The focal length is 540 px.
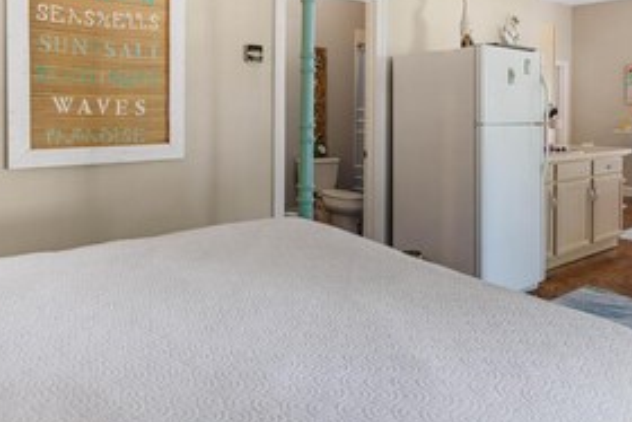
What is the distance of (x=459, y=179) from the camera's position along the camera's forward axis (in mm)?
3189

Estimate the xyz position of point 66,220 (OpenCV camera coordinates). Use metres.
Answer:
(-1.08, 0.01, 2.40)

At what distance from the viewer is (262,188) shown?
9.75 feet

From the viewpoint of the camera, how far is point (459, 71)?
10.1 feet

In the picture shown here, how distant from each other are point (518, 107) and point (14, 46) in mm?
2727

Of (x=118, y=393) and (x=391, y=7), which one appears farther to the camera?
(x=391, y=7)

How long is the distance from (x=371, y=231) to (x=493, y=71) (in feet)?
4.19

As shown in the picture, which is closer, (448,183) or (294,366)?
(294,366)

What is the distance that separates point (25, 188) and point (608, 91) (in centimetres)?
733

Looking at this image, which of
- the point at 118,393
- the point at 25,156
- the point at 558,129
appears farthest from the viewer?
the point at 558,129

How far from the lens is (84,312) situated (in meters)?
1.24

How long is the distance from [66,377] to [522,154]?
2.97 meters

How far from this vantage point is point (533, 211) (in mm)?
3461

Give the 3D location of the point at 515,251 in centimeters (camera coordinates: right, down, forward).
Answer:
(124, 21, 339)

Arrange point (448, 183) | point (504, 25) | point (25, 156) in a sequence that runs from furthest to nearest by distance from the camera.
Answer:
point (504, 25) → point (448, 183) → point (25, 156)

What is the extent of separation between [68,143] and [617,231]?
4339mm

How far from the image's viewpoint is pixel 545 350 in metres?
1.04

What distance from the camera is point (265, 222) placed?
2.10m

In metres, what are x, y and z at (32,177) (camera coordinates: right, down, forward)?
(-1.18, -0.17, 2.28)

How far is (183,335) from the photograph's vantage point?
3.72 feet

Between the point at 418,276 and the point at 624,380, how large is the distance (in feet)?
1.88

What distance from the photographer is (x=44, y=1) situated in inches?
84.1

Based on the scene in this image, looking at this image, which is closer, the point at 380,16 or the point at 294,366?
the point at 294,366
